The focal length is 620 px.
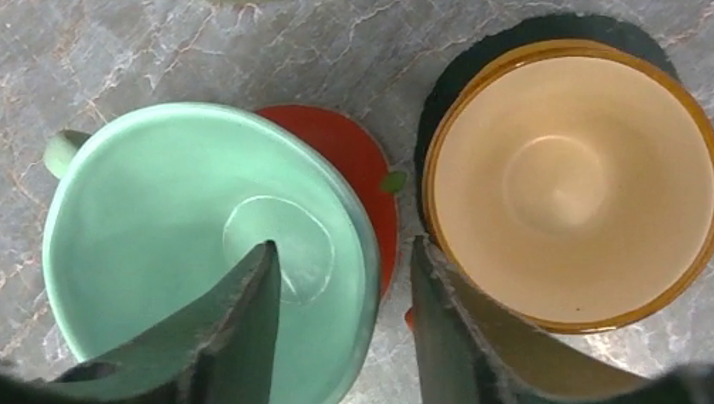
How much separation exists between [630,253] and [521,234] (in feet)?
0.077

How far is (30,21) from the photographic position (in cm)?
24.2

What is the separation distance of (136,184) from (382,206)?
0.078 metres

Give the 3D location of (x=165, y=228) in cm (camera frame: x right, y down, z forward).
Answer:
(-6.1, 0.8, 19.4)

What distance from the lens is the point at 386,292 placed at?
0.685ft

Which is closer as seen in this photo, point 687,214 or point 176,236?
point 687,214

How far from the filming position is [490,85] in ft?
0.460

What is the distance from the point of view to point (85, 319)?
17.1 centimetres

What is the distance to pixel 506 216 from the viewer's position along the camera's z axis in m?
0.143

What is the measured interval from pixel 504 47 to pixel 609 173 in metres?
0.073

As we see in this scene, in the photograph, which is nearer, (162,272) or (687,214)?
(687,214)

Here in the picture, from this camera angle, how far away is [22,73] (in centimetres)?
24.4

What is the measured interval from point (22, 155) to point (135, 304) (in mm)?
105

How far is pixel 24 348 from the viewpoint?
25.0 centimetres

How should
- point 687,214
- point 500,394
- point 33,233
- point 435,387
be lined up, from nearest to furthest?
point 500,394
point 435,387
point 687,214
point 33,233

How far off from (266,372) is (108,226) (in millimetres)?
85

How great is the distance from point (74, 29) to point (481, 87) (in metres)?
0.174

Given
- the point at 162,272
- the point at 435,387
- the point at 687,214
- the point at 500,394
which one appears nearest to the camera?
the point at 500,394

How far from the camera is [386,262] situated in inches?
8.16

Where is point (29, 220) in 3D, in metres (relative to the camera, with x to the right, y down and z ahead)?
(-0.133, 0.007, 0.247)

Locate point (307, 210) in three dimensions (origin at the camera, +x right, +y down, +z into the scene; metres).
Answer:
(-0.016, 0.003, 0.203)

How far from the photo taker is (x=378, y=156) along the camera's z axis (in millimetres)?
206
